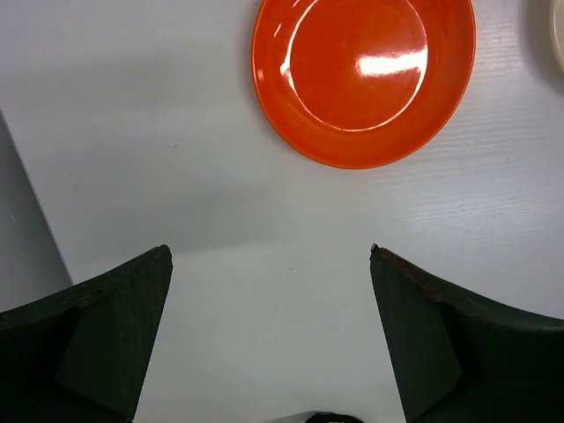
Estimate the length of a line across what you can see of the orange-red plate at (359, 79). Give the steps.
Physical size ≈ 14.8 cm
Opposite edges: (255, 84), (466, 84)
Apparent size = 466 − 255 = 211 px
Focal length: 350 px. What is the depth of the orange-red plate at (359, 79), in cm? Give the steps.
Depth = focal length × physical size ÷ apparent size = 350 × 14.8 ÷ 211 = 24.5 cm
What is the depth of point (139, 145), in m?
0.27
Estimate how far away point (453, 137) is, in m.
0.27
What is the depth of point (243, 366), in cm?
35.4
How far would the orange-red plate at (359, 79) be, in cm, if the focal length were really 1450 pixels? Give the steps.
Depth = focal length × physical size ÷ apparent size = 1450 × 14.8 ÷ 211 = 101.7 cm
